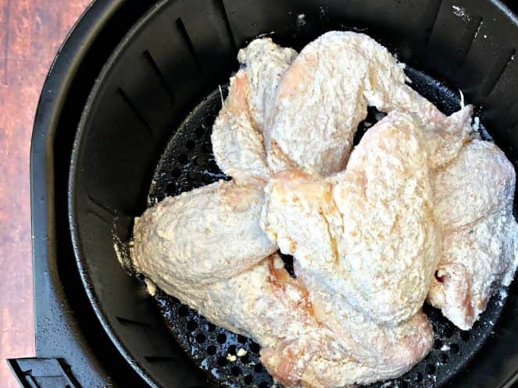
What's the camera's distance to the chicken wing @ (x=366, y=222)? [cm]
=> 43.7 cm
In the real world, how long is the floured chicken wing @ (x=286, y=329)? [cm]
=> 12.9 cm
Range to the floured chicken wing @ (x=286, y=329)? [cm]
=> 47.0 cm
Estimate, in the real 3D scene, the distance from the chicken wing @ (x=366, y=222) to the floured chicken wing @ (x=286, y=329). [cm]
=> 6.8 cm
